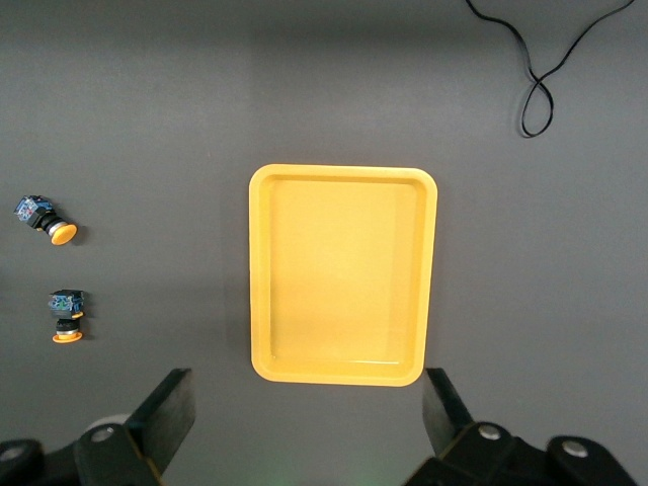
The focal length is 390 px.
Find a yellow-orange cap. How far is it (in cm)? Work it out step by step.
Position in the image: (66, 232)
Endpoints: (53, 244), (73, 224)
Size in pixels = sqrt((73 - 53)^2 + (244 - 224)^2) = 28 px
Real size: about 4.0 cm
Distance = focal length * real size / size in pixels = 390 * 4.0 / 28 = 55.7 cm
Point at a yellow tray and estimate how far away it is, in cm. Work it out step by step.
Position in the image: (342, 235)
Endpoints: (337, 382), (344, 167)
Size in pixels = sqrt((344 - 337)^2 + (382 - 167)^2) = 215 px
Real size: about 33.1 cm
Distance = focal length * real size / size in pixels = 390 * 33.1 / 215 = 60.0 cm
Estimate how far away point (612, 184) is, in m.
0.562
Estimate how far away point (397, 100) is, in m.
0.552
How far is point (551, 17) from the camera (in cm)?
52.4
